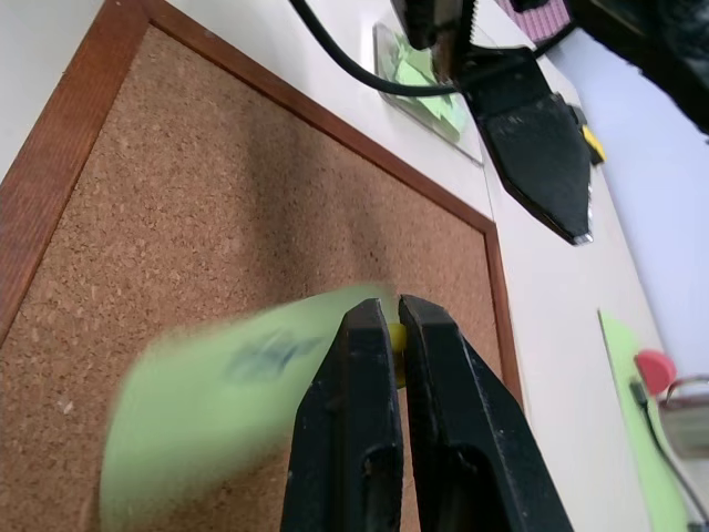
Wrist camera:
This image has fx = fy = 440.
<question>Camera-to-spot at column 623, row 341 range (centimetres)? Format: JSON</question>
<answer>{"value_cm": 49.3}</answer>
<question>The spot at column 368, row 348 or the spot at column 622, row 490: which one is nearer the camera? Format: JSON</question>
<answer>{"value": "spot at column 368, row 348"}</answer>
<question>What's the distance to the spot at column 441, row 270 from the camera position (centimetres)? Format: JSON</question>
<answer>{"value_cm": 28.1}</answer>
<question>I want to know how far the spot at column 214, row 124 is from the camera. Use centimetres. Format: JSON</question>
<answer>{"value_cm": 20.0}</answer>
